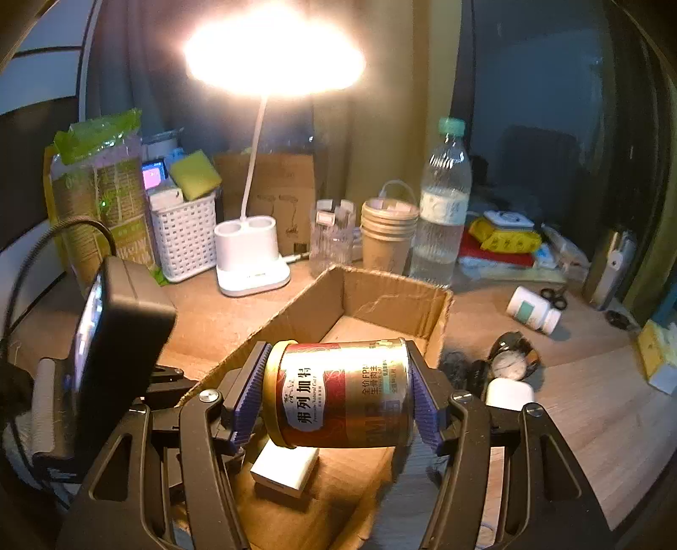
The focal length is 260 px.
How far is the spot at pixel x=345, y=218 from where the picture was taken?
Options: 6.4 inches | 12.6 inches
12.6 inches
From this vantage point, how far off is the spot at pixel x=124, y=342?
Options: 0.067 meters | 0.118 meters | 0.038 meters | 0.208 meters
0.067 meters
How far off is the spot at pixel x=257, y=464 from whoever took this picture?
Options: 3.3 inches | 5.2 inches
5.2 inches
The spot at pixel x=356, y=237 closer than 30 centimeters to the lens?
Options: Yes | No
No
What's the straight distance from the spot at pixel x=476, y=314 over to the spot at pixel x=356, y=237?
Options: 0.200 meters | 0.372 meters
0.200 meters
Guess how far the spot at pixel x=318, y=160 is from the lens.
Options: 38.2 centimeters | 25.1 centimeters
38.2 centimeters
